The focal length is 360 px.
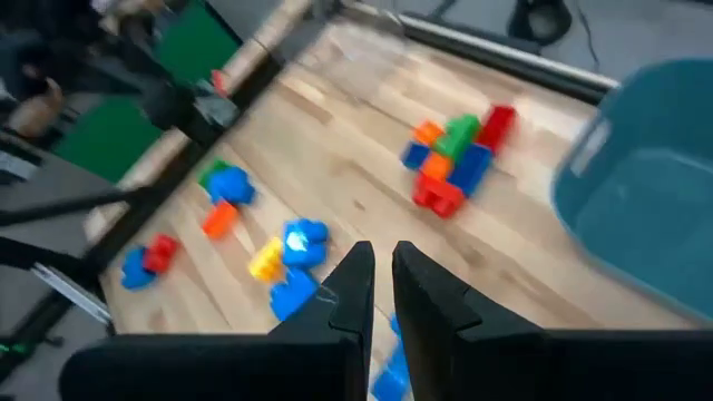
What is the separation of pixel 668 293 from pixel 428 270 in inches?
14.75

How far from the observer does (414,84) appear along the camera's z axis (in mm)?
579

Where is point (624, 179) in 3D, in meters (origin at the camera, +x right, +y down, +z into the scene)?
(0.288, -0.019, 0.383)

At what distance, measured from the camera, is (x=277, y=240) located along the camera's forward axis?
1.718ft

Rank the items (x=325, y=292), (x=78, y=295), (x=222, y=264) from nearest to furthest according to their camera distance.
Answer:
(x=325, y=292), (x=222, y=264), (x=78, y=295)

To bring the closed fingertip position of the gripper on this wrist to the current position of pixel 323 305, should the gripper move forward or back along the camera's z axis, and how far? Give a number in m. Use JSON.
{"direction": "back", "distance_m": 0.043}

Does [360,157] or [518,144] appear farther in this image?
[360,157]

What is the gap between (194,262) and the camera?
2.048ft

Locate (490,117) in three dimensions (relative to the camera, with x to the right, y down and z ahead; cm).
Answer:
(17.5, -10.3, 46.7)

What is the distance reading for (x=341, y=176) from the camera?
56.4cm

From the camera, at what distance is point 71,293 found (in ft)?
2.141

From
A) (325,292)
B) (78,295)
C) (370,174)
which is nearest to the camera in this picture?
(325,292)

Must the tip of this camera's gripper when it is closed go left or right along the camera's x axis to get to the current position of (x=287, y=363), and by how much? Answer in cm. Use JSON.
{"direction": "left", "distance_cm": 1.7}

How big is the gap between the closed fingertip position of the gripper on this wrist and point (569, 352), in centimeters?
7.5

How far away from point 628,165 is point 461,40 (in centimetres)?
30.1

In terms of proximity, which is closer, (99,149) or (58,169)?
(99,149)

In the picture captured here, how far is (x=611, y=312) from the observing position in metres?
0.346

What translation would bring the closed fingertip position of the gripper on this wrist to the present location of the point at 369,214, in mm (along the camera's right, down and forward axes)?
(10, 5, 402)

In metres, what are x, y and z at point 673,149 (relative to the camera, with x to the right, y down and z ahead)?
(0.325, -0.048, 0.365)

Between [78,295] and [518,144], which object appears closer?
[518,144]

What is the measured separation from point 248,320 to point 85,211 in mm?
384

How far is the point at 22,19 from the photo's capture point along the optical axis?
14.35 inches

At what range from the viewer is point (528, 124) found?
1.524 ft

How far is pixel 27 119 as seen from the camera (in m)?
1.327

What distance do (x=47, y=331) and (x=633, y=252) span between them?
0.987 m

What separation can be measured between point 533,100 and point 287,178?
0.386m

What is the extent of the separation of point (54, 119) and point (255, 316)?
55.20 inches
